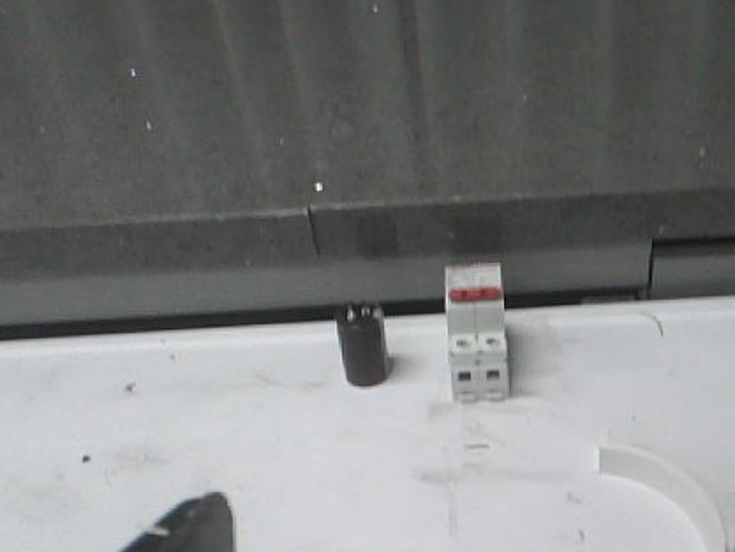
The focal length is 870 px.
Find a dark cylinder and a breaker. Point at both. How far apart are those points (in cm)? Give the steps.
Dark cylinder: pixel (358, 318), depth ≈ 53.0 cm
Breaker: pixel (475, 291), depth ≈ 51.4 cm
Offset across the image ≈ 7.3 cm
Depth offset = 53.0 - 51.4 = 1.6 cm
Straight-line distance = √(offset across the image² + depth offset²) = √(7.3² + 1.6²) = 7.5 cm
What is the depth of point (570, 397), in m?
0.538
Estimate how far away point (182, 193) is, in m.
0.582
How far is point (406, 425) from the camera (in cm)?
52.6
